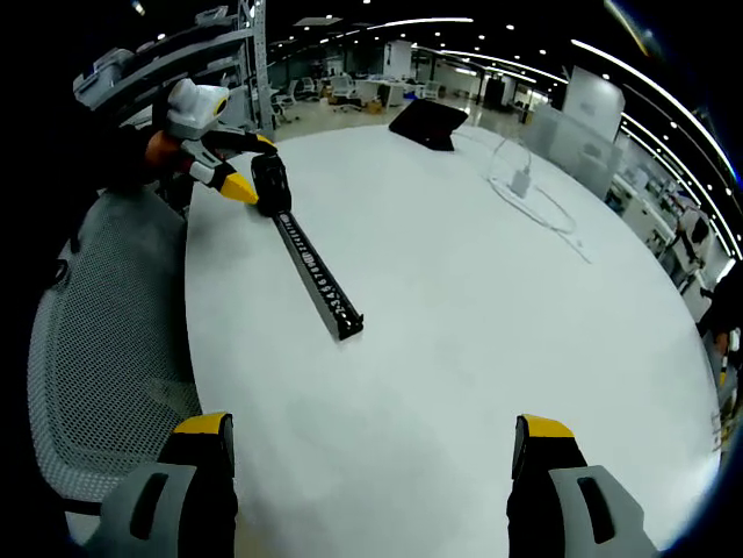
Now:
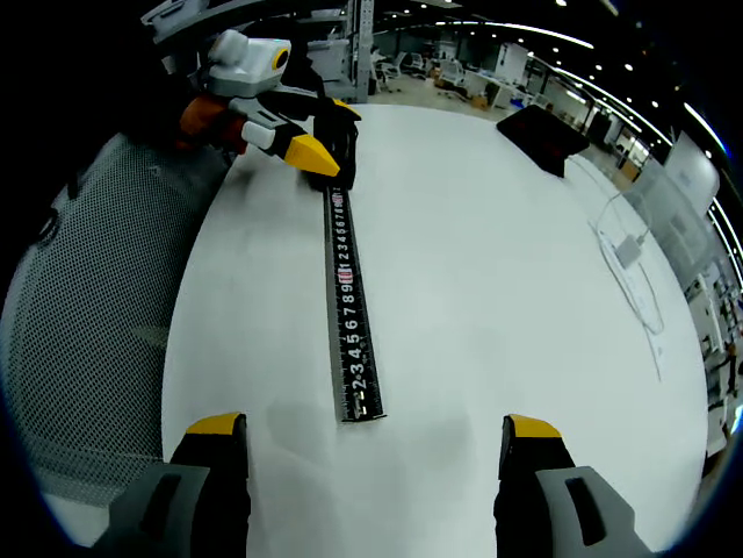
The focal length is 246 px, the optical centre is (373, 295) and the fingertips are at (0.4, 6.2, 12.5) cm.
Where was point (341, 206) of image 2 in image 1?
[289, 221]
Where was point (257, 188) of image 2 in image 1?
[217, 231]
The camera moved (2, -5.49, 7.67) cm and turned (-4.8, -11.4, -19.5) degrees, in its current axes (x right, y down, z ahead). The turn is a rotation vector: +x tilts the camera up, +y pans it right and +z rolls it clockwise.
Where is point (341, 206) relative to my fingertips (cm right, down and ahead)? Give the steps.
Match in image 1: (289, 221)
Lens distortion: too large to triangulate
Estimated depth ≈ 22.1 cm
Right of the camera ≈ -3.0 cm
Down from the camera ≈ -8.4 cm
Offset = (right, down, depth) − fingertips = (-3.0, -8.4, 22.1) − (0.4, 6.2, 12.5) = (-3.4, -14.6, 9.6) cm
Would the fingertips close on that exact spot? no
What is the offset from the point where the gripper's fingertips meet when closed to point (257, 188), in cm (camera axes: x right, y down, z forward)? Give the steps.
Match in image 1: (217, 231)
Lens distortion: too large to triangulate
Estimated depth ≈ 24.9 cm
Right of the camera ≈ -13.8 cm
Down from the camera ≈ -12.7 cm
Offset = (right, down, depth) − fingertips = (-13.8, -12.7, 24.9) − (0.4, 6.2, 12.5) = (-14.2, -18.9, 12.4) cm
Would the fingertips close on that exact spot? no
